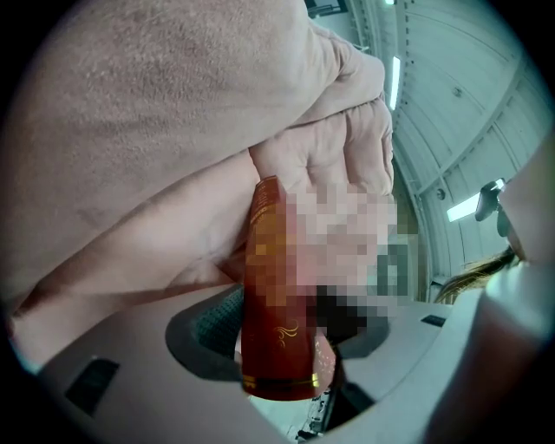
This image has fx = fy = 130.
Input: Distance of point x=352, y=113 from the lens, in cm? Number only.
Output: 28.3
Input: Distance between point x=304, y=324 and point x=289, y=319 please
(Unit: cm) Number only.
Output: 1.1
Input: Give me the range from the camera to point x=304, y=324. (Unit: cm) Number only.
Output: 7.0
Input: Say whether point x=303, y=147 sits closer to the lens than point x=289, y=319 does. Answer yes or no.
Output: No.
